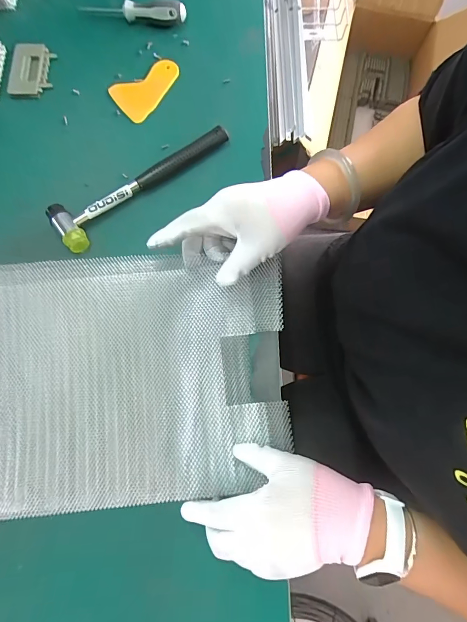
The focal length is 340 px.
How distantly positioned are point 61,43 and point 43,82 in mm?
74

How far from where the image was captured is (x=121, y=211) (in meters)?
0.433

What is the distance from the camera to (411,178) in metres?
0.283

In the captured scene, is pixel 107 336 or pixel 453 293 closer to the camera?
pixel 453 293

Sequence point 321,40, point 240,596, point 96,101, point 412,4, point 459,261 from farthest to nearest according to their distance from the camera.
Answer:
point 412,4 > point 321,40 > point 96,101 > point 240,596 > point 459,261

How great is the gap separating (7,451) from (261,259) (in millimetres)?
326

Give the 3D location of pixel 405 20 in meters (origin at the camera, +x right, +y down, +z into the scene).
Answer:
(0.519, -0.878, 1.037)

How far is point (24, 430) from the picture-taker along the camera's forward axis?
1.183 feet

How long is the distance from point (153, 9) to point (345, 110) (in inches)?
33.80

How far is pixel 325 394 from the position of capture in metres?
0.533

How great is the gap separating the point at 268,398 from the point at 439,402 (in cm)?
17.8

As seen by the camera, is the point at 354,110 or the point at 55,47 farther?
the point at 354,110

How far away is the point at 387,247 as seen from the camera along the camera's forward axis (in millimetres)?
279

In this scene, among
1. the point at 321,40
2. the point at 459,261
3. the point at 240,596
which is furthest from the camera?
the point at 321,40

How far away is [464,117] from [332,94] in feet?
2.645

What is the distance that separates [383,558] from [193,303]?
0.287m

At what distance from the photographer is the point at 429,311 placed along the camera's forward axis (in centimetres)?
24.4

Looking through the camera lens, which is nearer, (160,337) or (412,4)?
(160,337)

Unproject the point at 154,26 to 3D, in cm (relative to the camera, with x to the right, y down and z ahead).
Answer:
(-11.5, -41.6, 50.5)

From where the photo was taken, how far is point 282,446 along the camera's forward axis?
359 mm

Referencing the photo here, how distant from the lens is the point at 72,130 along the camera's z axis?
0.458 metres

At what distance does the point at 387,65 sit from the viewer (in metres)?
1.100

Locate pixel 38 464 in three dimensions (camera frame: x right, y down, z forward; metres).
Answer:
(-0.201, 0.158, 0.355)
